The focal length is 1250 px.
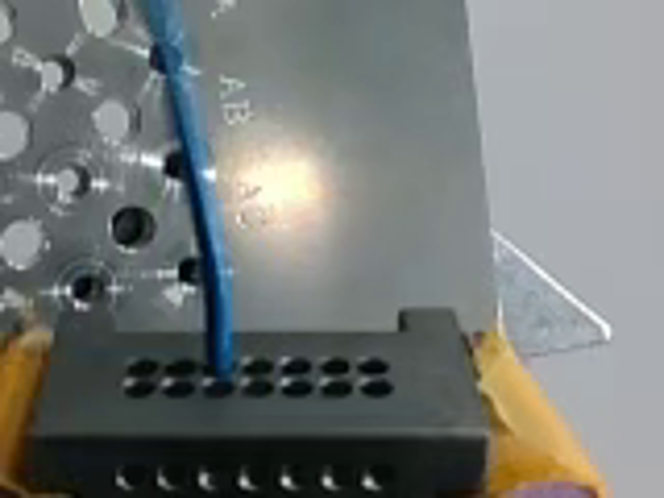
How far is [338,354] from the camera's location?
123 mm

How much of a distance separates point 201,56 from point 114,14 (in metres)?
0.018

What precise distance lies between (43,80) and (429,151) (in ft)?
0.250

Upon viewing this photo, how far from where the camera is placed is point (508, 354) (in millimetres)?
130

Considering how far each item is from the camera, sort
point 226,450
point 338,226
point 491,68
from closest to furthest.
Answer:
point 226,450
point 338,226
point 491,68

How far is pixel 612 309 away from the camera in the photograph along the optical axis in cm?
28.9

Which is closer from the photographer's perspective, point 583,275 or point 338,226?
point 338,226

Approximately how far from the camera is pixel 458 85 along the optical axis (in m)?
0.248

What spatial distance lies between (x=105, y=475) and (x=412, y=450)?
2.7 centimetres

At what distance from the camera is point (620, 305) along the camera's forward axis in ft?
0.951

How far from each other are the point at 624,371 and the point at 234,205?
0.358 feet

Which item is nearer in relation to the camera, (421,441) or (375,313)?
(421,441)

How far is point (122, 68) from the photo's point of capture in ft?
0.736

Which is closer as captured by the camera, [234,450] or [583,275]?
[234,450]

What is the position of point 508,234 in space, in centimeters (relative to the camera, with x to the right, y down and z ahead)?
(3.8, -0.3, 27.7)

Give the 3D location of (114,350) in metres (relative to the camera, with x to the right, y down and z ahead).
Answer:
(-0.021, 0.010, 0.122)

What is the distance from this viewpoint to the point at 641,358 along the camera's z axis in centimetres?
29.4

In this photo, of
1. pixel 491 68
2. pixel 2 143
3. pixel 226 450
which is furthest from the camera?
pixel 491 68

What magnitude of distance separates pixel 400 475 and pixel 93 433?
27 millimetres

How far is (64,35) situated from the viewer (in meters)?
0.220

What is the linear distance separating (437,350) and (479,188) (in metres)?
0.130

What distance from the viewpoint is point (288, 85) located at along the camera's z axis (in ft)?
0.773

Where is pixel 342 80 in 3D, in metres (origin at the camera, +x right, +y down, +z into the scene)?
(0.002, -0.032, 0.239)
